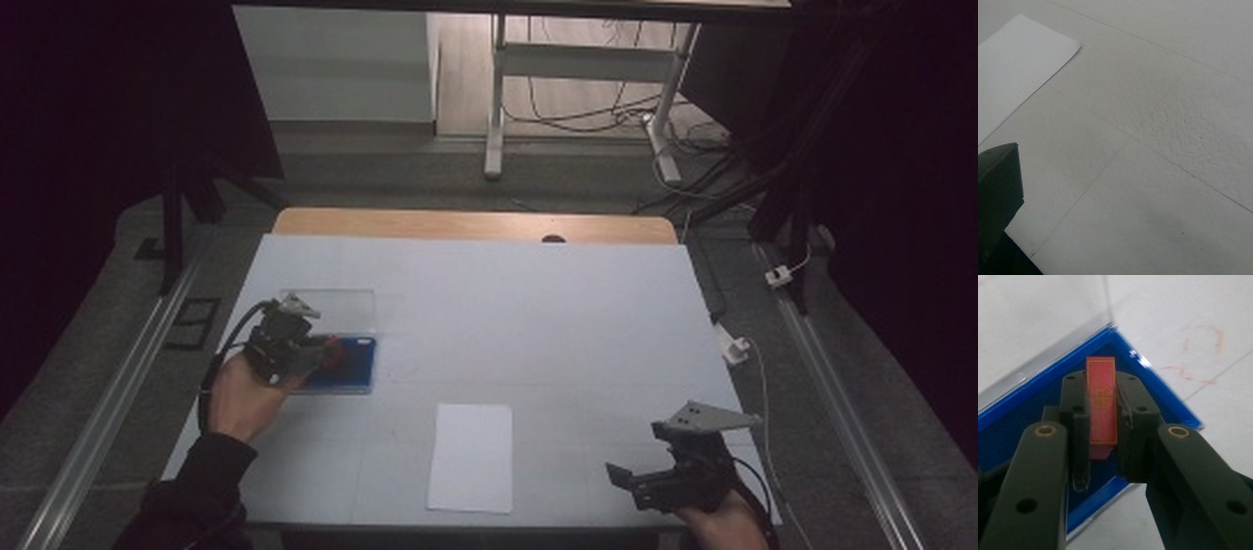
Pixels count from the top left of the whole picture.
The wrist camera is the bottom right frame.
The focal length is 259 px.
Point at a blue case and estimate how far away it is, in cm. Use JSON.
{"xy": [1007, 426], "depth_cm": 14.9}
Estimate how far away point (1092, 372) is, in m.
0.11
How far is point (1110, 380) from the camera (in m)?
0.11
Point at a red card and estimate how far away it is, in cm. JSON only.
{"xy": [1102, 403], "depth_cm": 10.3}
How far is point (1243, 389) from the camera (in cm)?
17.0
